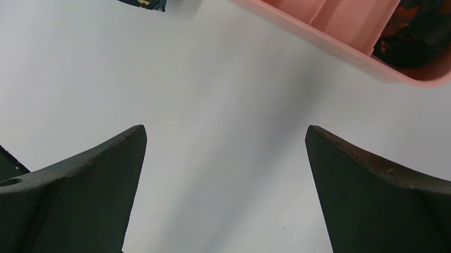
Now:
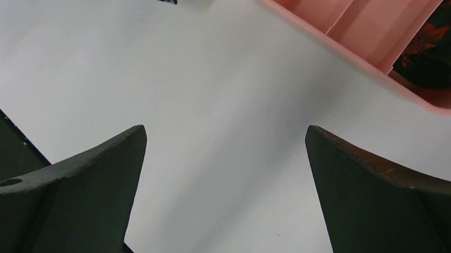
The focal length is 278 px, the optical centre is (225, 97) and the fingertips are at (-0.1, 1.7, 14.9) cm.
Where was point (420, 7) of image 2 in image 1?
out of view
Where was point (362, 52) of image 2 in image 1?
[345, 39]
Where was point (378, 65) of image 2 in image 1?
[360, 48]
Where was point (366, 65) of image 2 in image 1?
[349, 49]
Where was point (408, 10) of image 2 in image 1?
[381, 0]
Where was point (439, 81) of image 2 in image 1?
[417, 60]
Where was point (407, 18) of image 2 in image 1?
[380, 7]
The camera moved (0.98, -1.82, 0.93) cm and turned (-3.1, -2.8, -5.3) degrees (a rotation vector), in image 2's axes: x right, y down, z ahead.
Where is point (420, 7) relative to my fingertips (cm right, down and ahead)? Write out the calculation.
In image 1: out of view, so can't triangulate
Estimated depth ≈ 27.8 cm
Right of the camera ≈ 19.8 cm
Down from the camera ≈ -9.1 cm
From the fingertips = (right, down, depth) - fingertips = (19.8, -9.1, 27.8) - (-0.1, 1.7, 14.9) = (19.9, -10.8, 12.9) cm
Would the fingertips close on that exact spot? no
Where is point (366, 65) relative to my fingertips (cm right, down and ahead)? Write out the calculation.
In image 1: (349, 49)
Lens distortion: small
Corrected for the turn = (349, 49) rotated by (3.1, 2.8, 5.3) degrees = (372, 45)
Disparity in y = 45 - 65 = -20 px
Pixels from centre = 45 - 97 = -52 px
Depth = (focal length × move down - pixels from centre × move ahead) / disparity = (278 × (-1.82) - (-52) × 0.93) / (-20) = (-505.96 - (-48.36)) / (-20) = -457.6 / (-20) = 22.9 cm
Right of the camera = (x - centre x) × depth / focal length = (366 - 225) × 22.9 / 278 = 11.6 cm
Down from the camera = (y - centre y) × depth / focal length = (65 - 97) × 22.9 / 278 = -2.6 cm
From the fingertips = (right, down, depth) - fingertips = (11.6, -2.6, 22.9) - (-0.1, 1.7, 14.9) = (11.7, -4.3, 8.0) cm
Would the fingertips close on that exact spot? no
